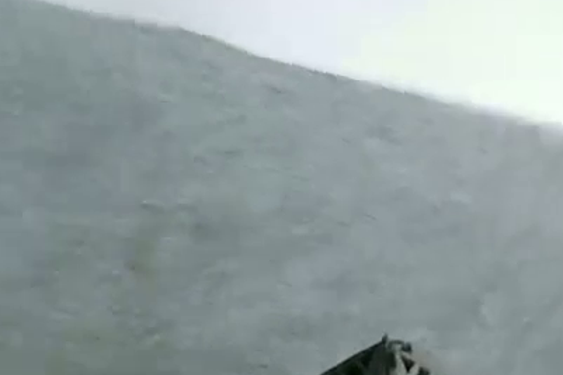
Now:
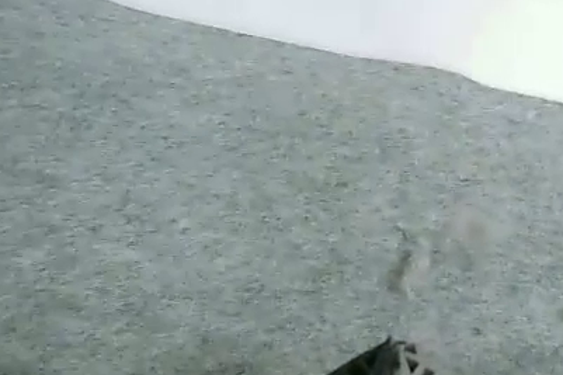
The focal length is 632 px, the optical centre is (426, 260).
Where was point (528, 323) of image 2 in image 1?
[285, 299]
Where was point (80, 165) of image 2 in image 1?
out of view
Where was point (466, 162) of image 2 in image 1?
[223, 133]
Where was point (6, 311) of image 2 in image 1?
out of view
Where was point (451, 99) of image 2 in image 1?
[207, 65]
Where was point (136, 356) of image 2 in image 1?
out of view
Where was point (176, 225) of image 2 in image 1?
out of view
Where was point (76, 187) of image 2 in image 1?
out of view
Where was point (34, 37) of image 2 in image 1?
out of view
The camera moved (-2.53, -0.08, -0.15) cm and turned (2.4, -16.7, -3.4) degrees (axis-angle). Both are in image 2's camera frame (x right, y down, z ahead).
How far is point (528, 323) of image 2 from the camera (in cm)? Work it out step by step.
In image 1: (285, 299)
Lens distortion: small
With the camera's turn undone = (285, 299) rotated by (-2.4, 16.7, 3.4) degrees = (469, 322)
Parallax in x = 469 - 528 = -59 px
Pixels from centre = 469 - 426 = 43 px
Depth = (focal length × move right - pixels from centre × move ahead) / parallax = (632 × (-2.53) - 43 × (-0.15)) / (-59) = (-1598.96 - (-6.45)) / (-59) = -1592.51 / (-59) = 27.0 cm
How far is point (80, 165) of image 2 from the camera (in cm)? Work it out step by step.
In image 1: out of view, so can't triangulate
Estimated depth ≈ 32.2 cm
